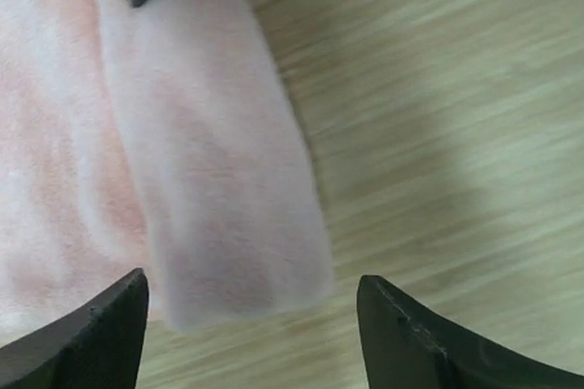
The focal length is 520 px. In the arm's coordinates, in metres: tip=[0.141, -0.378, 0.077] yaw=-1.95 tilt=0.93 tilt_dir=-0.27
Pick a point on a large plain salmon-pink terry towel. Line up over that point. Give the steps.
Large plain salmon-pink terry towel: pixel (56, 139)
Spot straight below the gripper: (257, 290)
Error right in the picture: about -0.092 m
Error up in the picture: about 0.058 m
Picture right, in the arm's axes = (cos(yaw), sin(yaw)) = (cos(-1.95), sin(-1.95)) = (-0.370, -0.929)
Picture up, in the arm's axes = (-sin(yaw), cos(yaw)) = (0.929, -0.370)
Move = error right * picture right + error up * picture up = -0.092 * (-0.370, -0.929) + 0.058 * (0.929, -0.370) = (0.088, 0.064) m
Goal = tip + move = (0.141, -0.378) + (0.088, 0.064) = (0.229, -0.314) m
Distance to move = sqrt(0.088^2 + 0.064^2) = 0.109 m
Lined up to begin with (within 0.02 m)? 0.109 >= 0.02, so no
